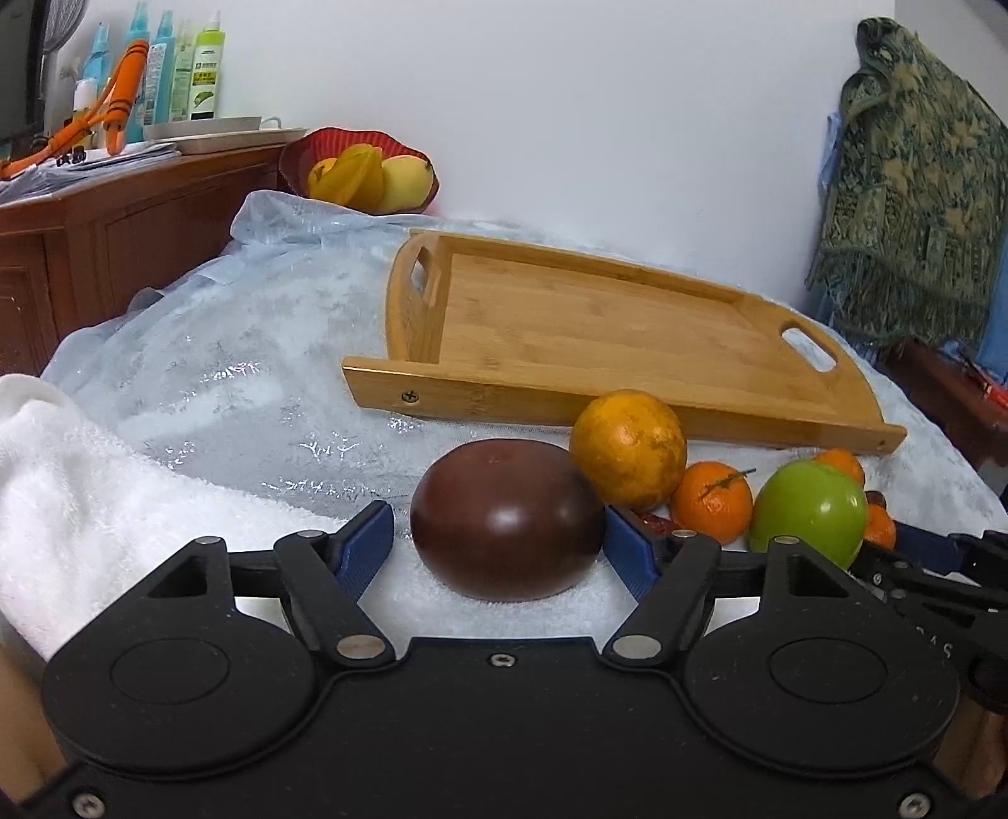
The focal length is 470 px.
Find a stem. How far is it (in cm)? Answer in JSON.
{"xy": [738, 474], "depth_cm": 19.0}
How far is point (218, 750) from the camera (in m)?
0.03
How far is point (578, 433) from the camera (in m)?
0.20
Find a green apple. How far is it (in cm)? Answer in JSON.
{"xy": [809, 511], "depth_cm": 16.0}
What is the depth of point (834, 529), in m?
0.15
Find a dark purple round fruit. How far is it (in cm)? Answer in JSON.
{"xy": [507, 518], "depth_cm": 13.6}
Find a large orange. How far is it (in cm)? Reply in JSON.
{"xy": [629, 447], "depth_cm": 18.2}
